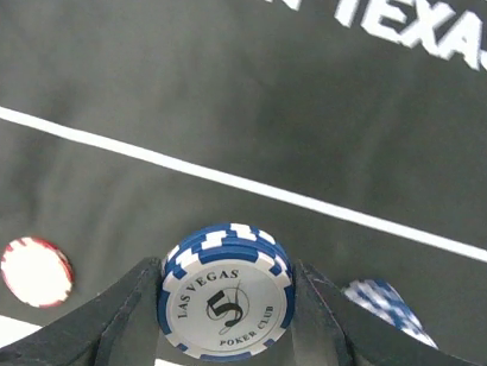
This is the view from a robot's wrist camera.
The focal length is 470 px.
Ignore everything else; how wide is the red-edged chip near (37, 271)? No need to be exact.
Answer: 4 cm
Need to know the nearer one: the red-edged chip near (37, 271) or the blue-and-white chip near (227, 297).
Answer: the blue-and-white chip
